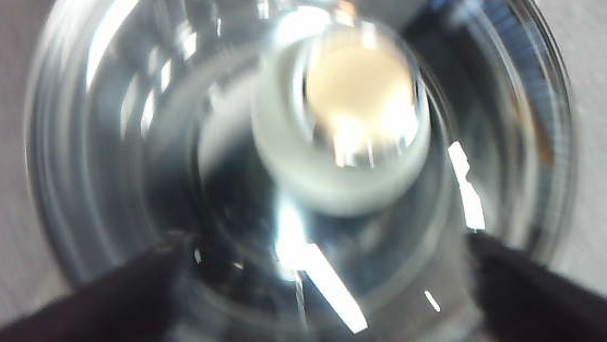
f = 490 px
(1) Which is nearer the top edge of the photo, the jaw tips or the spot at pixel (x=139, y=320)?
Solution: the jaw tips
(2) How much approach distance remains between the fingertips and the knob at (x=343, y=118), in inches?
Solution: 2.0
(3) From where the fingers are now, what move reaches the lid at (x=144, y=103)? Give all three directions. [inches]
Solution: left: 3.6, up: 0.2, forward: 5.2
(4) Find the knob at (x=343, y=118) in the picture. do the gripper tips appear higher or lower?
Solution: lower
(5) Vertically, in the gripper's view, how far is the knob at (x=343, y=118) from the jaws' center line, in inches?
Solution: up: 0.9
